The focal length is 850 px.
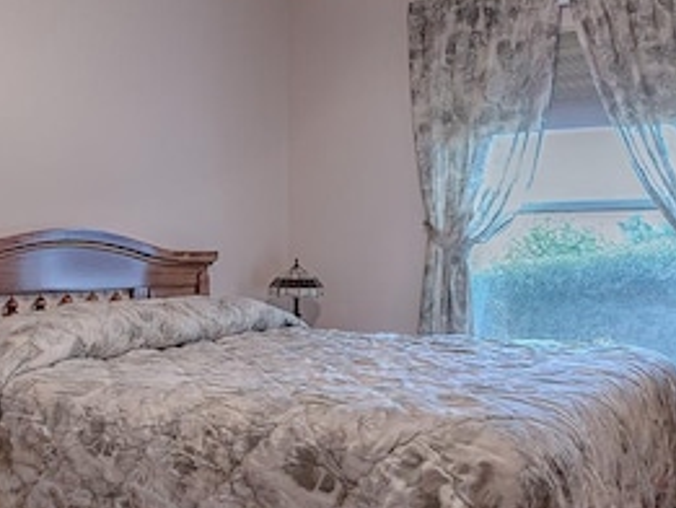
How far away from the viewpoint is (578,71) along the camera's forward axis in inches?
162

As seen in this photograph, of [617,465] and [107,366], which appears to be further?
[107,366]

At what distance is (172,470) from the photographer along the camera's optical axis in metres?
2.06

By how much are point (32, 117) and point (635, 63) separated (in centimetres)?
263

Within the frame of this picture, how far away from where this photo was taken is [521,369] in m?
2.62

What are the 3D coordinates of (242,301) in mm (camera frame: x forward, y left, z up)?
(3664, 420, -209)

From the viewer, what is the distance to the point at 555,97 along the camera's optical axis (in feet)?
13.7

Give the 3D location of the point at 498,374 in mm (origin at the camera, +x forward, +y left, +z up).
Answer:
(2529, -470, -357)

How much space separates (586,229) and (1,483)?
292cm

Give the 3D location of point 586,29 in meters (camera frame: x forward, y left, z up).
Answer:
(3.99, -1.14, 1.03)

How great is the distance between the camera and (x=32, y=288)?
10.8 feet

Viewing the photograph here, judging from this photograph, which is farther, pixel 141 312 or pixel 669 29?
pixel 669 29

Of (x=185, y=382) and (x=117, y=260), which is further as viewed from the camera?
(x=117, y=260)

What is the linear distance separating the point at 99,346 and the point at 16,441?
1.79ft

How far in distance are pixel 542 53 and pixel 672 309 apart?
134 centimetres

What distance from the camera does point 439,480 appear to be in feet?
5.57

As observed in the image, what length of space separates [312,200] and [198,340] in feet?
5.81

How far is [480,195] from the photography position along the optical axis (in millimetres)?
4300

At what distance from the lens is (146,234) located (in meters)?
3.98

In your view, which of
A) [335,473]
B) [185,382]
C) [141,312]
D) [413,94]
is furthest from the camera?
[413,94]

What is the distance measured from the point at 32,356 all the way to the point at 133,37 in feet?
6.16

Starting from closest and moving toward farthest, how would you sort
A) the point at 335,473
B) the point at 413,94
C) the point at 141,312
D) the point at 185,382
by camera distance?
the point at 335,473, the point at 185,382, the point at 141,312, the point at 413,94

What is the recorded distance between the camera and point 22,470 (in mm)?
2321
